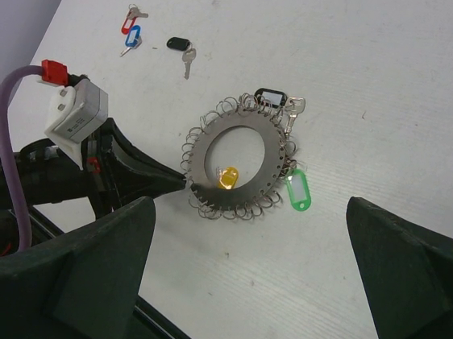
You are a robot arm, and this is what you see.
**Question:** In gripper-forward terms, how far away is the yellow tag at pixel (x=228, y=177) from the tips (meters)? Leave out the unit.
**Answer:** 0.163

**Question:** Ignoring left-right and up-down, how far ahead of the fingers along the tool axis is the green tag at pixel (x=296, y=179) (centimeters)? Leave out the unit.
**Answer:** 13.9

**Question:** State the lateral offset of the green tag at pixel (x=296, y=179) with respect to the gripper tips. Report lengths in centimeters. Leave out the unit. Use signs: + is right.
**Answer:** 4.8

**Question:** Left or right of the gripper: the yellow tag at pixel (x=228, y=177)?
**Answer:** left

